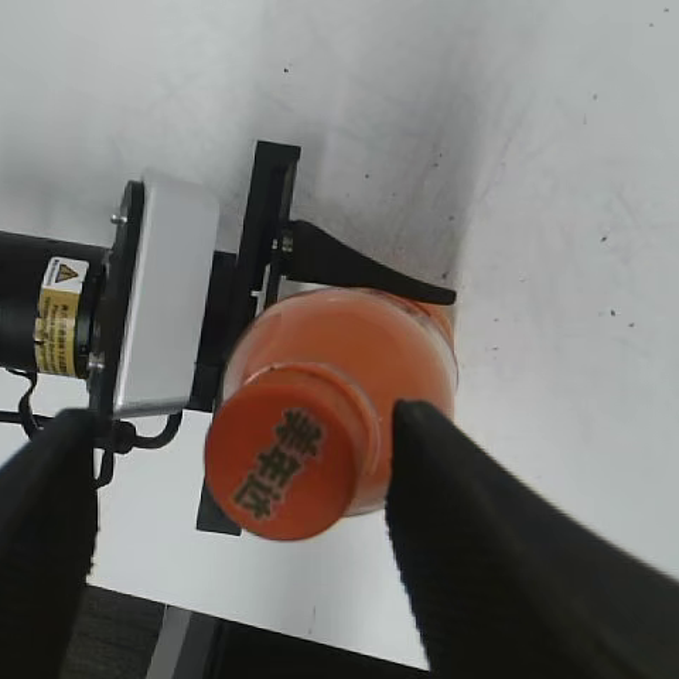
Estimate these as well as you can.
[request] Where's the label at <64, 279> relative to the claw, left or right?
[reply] Left for the label at <64, 279>.
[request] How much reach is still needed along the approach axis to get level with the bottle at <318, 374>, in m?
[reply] 0.021 meters from the fingertips.
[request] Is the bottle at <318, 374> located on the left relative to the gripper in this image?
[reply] No.
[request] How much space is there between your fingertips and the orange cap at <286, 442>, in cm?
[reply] 1.2 centimeters, roughly.
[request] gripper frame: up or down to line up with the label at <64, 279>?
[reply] It's down in the gripper's frame.
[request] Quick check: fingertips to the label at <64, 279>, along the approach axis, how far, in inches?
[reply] Around 6.2 inches to go.
